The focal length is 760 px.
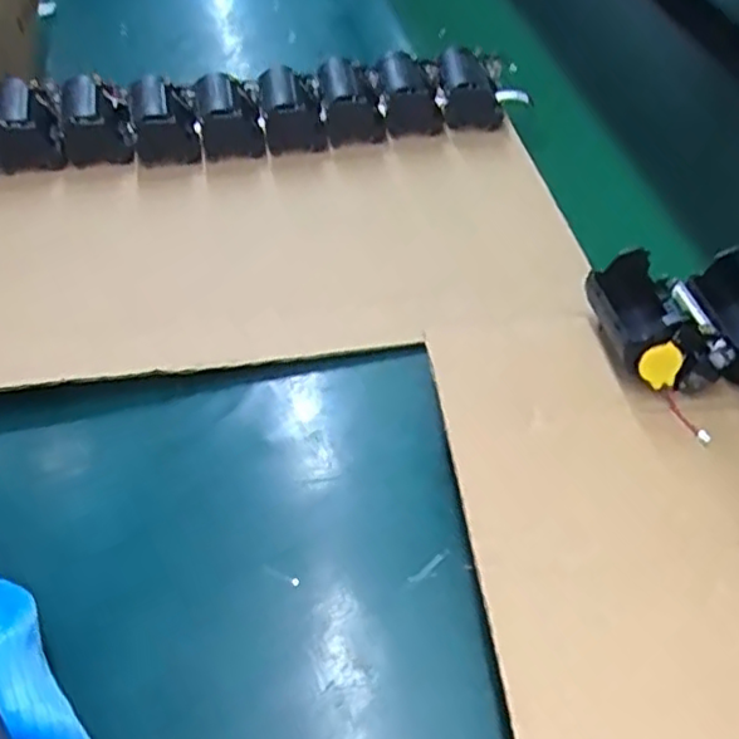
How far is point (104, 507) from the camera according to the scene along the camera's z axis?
0.406 m

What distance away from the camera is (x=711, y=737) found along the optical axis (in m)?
0.270

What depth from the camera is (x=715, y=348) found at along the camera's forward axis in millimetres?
355

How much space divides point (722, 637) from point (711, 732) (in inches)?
1.47

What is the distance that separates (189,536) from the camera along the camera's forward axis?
0.402m

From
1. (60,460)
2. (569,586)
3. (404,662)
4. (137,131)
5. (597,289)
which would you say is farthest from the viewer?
(137,131)

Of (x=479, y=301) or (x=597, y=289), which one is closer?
(x=597, y=289)

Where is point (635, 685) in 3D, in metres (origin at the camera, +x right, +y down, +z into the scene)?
(0.098, 0.117, 0.281)

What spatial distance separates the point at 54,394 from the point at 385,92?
0.324 metres

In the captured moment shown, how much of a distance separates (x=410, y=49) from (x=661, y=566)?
44.3cm

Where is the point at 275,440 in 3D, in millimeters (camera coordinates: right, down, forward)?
(-52, 39, 423)

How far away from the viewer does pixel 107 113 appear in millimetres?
529

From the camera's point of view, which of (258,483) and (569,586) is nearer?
(569,586)

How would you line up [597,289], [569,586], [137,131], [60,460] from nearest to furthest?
[569,586] → [597,289] → [60,460] → [137,131]

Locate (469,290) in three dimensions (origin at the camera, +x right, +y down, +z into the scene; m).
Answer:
(0.058, -0.046, 0.441)

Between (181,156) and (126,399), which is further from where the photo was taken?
(181,156)

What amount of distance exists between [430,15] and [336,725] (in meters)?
0.567

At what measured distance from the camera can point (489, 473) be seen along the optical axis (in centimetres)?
34.0

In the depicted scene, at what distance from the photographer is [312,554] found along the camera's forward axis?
1.257ft

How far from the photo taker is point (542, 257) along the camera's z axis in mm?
461

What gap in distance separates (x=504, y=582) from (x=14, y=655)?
7.57 inches

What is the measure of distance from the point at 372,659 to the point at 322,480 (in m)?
0.099

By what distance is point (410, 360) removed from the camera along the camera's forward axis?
17.77 inches
